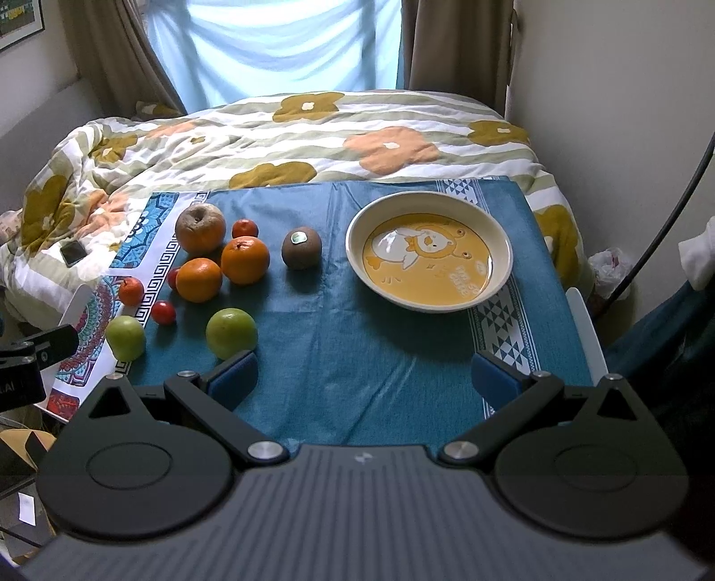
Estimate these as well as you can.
Camera-wise, the wall near (626,112) or the spot at (573,205), which is closer?
wall near (626,112)
How much is the distance from the wall near (626,112) to the spot at (132,341)? Measure in mm. Just the number.
1163
Tell me the distance from the viewpoint to the spot at (522,253). Measure in mm. Just the number.
406
The spot at (522,10) is how far from the camera? Measure in mm. Just the number.
959
What's the depth of the spot at (548,42) in this frame? Measure in mm. Just the number.
883
The spot at (398,337) is how far from the camera? Measure in mm. Just the number.
340
